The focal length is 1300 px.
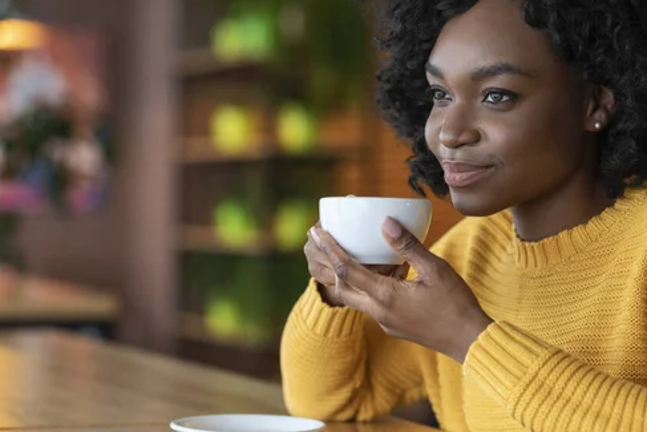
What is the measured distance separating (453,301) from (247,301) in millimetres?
4286

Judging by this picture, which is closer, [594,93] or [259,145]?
[594,93]

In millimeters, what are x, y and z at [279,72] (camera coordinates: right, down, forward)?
(-179, -587, 5325)

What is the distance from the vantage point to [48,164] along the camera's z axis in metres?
4.86

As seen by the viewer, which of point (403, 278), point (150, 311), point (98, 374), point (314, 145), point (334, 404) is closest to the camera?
point (403, 278)

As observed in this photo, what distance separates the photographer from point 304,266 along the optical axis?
17.7 ft

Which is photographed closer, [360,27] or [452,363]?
[452,363]

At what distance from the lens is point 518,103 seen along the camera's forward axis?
1436 millimetres

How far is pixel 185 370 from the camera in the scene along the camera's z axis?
212 cm

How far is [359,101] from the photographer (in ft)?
17.0

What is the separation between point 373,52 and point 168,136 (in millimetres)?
1507

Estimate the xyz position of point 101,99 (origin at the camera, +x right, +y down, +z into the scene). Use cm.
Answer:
(-116, -61, 683)

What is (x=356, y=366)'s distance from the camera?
5.75ft

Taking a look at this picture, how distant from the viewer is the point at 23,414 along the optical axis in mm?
1649

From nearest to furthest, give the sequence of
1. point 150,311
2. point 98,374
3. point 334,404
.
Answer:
point 334,404, point 98,374, point 150,311

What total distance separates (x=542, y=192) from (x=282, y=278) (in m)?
3.99

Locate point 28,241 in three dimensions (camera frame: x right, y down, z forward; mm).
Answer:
(-1494, 128, 6614)

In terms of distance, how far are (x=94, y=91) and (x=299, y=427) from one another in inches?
219

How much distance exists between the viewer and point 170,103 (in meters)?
6.31

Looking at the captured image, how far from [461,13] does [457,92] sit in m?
0.12

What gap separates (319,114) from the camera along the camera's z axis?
5232mm

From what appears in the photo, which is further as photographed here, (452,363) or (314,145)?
(314,145)

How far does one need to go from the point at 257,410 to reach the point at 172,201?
4.61 meters
